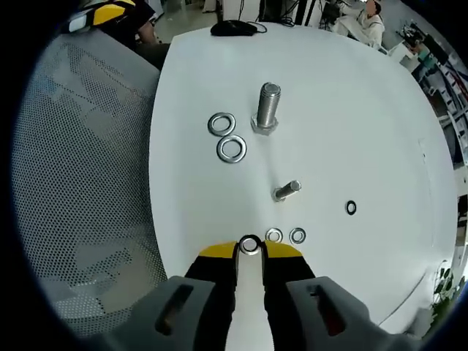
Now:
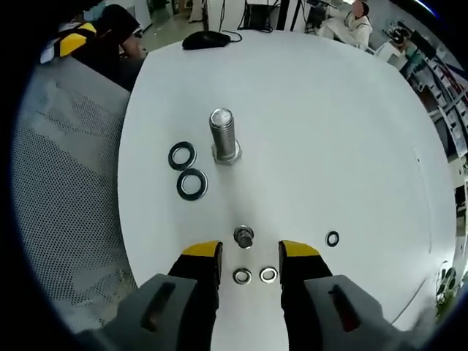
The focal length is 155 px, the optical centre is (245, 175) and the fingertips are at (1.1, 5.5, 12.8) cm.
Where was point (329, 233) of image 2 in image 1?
[347, 202]
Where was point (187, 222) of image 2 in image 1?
[225, 186]
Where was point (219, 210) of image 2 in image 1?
[257, 173]
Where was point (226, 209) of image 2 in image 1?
[263, 173]
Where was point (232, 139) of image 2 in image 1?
[274, 110]
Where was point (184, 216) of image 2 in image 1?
[223, 179]
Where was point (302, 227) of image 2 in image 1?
[326, 194]
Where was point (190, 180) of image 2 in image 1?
[229, 145]
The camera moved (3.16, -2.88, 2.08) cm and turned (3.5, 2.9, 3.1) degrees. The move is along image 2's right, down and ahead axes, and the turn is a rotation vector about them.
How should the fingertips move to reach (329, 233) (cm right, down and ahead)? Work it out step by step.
Match in image 1: (347, 202)
Lens distortion: too large to triangulate
Depth: about 15.2 cm
Right of the camera: about 9.8 cm
Down from the camera: about 6.8 cm
From the fingertips = (right, down, depth) - fingertips = (9.8, 6.8, 15.2) - (1.1, 5.5, 12.8) = (8.7, 1.3, 2.4) cm
Between the fingers? no
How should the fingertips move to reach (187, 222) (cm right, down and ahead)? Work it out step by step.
Match in image 1: (225, 186)
Lens distortion: too large to triangulate
Depth: about 15.2 cm
Right of the camera: about -6.2 cm
Down from the camera: about 5.1 cm
From the fingertips = (right, down, depth) - fingertips = (-6.2, 5.1, 15.2) - (1.1, 5.5, 12.8) = (-7.3, -0.4, 2.4) cm
Between the fingers? no
